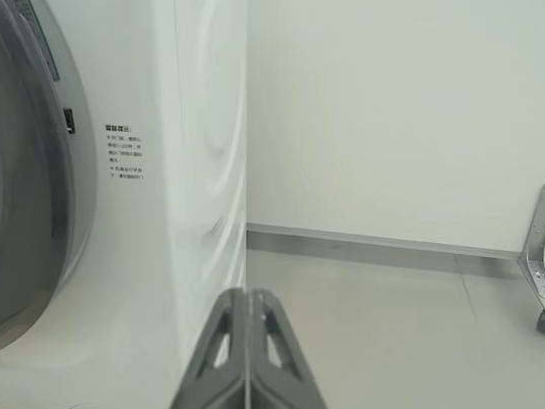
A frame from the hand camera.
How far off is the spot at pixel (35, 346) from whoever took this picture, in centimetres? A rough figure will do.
In this image, the depth of the spot at pixel (35, 346) is roughly 48 centimetres.
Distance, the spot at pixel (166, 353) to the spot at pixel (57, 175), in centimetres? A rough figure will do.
Straight-line distance, the spot at pixel (166, 353) to the spot at pixel (57, 175): 21 centimetres.
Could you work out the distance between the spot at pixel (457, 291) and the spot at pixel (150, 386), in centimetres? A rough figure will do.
The distance from the spot at pixel (457, 291) to the spot at pixel (150, 386) is 70 centimetres.
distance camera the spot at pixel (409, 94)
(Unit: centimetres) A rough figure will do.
The spot at pixel (409, 94) has a depth from the camera of 90 centimetres.
